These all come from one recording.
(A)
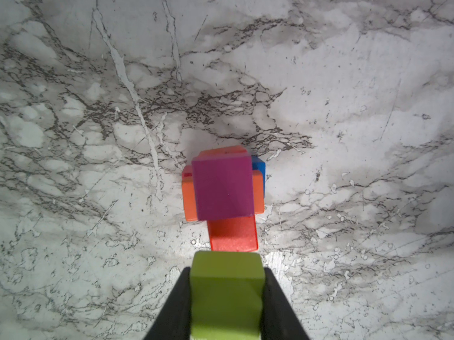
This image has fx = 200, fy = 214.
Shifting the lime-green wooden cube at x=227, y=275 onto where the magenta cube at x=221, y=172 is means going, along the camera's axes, 0 centimetres left, 4 centimetres up and 2 centimetres forward.
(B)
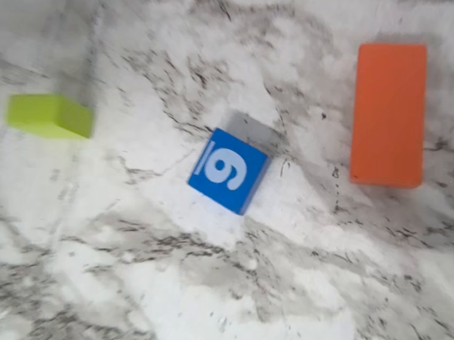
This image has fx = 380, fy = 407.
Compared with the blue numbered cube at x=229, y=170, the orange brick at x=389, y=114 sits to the right in the photo.
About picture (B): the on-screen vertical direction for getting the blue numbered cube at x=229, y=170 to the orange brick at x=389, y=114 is up
